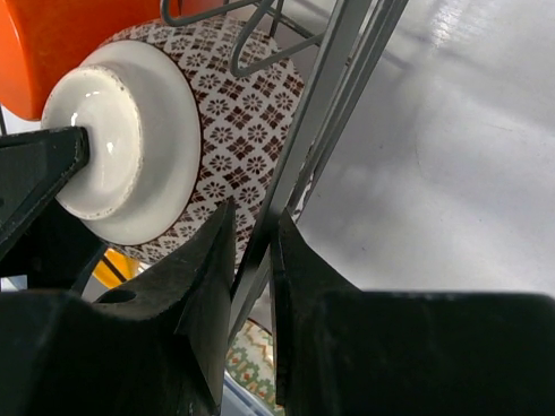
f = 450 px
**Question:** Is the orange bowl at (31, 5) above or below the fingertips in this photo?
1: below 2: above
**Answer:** 2

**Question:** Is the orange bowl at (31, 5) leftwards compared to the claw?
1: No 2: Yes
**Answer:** 2

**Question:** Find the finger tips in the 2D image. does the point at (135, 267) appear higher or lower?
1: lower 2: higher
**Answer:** 1

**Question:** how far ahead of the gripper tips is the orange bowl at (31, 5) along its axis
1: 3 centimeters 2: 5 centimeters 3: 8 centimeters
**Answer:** 3

